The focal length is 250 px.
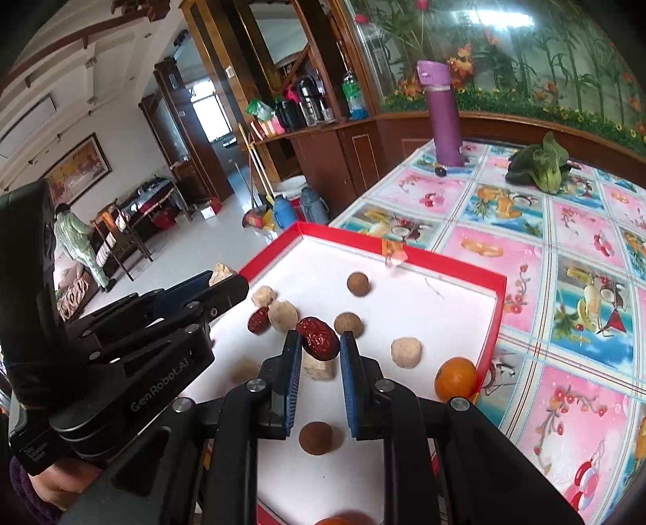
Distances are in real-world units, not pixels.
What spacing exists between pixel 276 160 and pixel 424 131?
127.0 centimetres

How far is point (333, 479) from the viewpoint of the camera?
0.124m

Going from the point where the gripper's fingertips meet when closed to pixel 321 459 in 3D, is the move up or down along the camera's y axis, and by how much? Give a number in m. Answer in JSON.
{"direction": "down", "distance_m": 0.093}

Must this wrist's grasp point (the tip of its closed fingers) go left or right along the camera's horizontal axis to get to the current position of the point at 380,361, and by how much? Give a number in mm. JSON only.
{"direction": "right", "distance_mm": 47}

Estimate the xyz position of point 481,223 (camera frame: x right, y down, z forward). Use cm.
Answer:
(21.1, -6.5, 27.3)

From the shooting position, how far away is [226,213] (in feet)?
9.358

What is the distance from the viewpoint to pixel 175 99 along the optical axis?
7.630ft

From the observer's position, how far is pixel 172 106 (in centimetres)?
237.8

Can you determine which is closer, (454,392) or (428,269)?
(454,392)

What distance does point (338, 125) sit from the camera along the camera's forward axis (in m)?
1.252

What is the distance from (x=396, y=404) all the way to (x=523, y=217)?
0.338 metres

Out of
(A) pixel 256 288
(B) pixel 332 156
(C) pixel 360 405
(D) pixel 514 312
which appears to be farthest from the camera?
(B) pixel 332 156

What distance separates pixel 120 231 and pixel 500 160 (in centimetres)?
342.9

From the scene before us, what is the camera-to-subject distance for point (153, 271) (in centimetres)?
236.6

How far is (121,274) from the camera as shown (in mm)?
2744

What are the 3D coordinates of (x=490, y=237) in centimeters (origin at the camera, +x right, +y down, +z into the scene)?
(20.7, -4.4, 25.0)

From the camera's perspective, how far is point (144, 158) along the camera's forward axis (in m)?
3.394

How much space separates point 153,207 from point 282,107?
2467 mm

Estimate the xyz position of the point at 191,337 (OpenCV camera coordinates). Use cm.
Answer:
(-5.2, 2.6, 8.9)

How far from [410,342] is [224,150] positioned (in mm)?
4603

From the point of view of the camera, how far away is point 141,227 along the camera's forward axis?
3071mm

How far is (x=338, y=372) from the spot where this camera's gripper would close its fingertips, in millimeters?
73

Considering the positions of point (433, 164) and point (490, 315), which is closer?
point (490, 315)

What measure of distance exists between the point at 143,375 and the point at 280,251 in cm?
25.7

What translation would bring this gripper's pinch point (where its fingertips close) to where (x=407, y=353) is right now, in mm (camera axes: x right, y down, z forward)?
(63, 23, 39)

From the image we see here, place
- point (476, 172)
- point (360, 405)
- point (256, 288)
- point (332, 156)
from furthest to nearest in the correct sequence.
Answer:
point (332, 156), point (476, 172), point (256, 288), point (360, 405)

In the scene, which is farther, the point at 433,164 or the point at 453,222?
the point at 433,164
